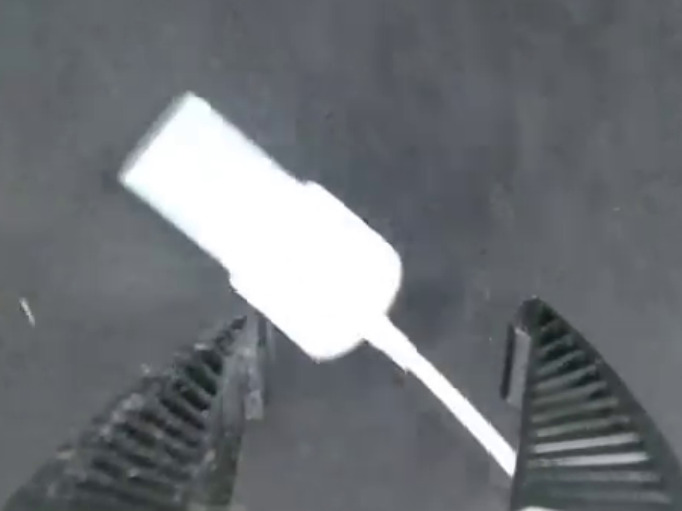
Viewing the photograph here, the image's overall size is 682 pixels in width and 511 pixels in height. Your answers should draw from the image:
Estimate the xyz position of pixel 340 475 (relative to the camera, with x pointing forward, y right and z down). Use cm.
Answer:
(15.5, 0.0, 4.9)

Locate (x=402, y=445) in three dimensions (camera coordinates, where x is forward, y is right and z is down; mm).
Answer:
(154, 13, 42)

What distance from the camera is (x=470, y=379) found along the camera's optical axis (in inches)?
6.04

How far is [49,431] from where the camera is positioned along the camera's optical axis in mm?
147

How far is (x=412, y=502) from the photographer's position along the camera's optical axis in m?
0.163

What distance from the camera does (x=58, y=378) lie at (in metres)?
0.141

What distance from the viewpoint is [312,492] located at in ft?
0.511

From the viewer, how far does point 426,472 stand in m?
0.159

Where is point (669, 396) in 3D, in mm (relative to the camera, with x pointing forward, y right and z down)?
(156, 72, 31)

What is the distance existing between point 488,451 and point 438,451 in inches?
0.47

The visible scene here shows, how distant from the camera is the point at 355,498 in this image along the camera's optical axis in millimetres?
160

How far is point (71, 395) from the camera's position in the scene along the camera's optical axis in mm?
143

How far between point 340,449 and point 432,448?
0.022 meters

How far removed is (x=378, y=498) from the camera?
0.161 m
